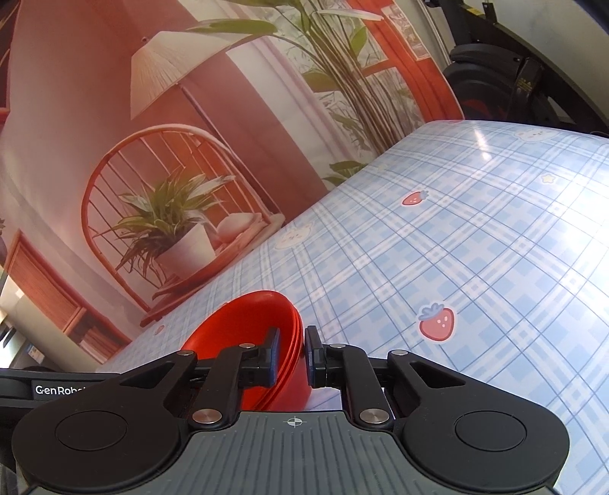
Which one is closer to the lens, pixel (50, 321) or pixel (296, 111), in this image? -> pixel (296, 111)
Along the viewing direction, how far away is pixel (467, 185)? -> 9.4 inches
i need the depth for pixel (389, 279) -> 8.8 inches
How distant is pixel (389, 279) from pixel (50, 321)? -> 36.9 inches
